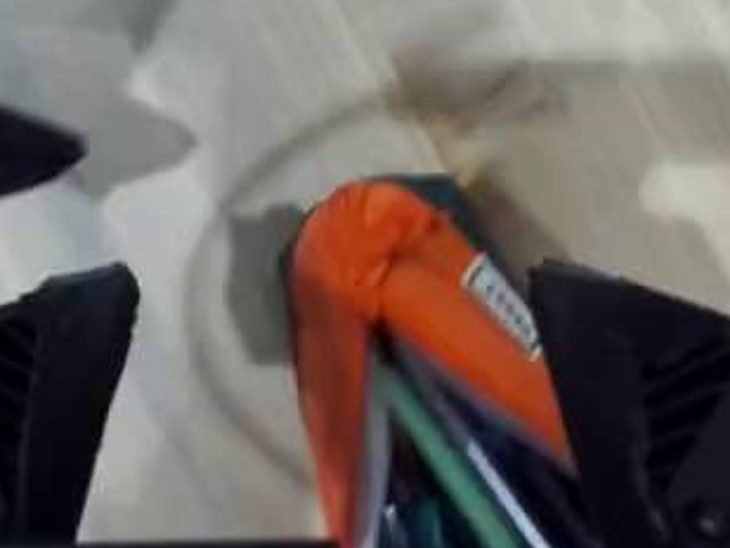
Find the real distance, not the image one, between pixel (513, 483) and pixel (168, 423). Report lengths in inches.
About 5.9 in

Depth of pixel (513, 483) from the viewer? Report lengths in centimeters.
About 31.0 cm

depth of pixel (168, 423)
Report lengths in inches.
About 14.6 in

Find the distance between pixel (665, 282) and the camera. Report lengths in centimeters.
About 33.3 cm

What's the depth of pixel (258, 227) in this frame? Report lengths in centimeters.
About 35.1 cm

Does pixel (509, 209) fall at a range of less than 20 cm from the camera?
Nope

